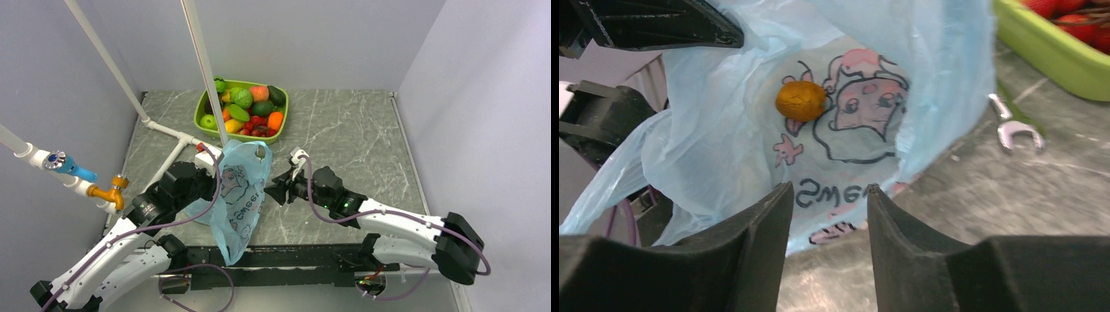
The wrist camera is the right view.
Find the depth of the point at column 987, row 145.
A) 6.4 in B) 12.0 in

B

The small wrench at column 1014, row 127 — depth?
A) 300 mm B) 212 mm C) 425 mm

A

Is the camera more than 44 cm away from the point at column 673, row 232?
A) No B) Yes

A

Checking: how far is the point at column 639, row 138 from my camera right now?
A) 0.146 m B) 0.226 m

B

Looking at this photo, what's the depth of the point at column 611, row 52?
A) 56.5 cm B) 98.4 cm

A

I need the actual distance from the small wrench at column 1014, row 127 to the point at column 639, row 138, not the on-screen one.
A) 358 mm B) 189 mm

A

